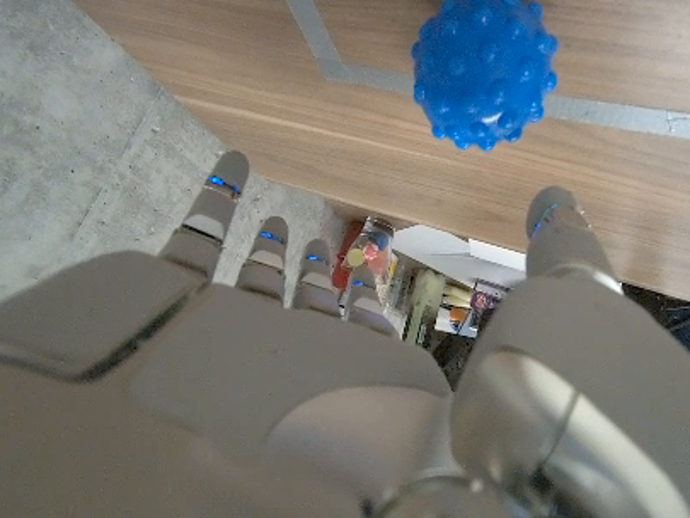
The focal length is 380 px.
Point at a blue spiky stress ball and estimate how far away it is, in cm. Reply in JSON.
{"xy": [484, 46], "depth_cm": 13.8}
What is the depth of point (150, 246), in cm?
42.2
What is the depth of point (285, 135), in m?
0.381
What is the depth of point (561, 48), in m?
0.176
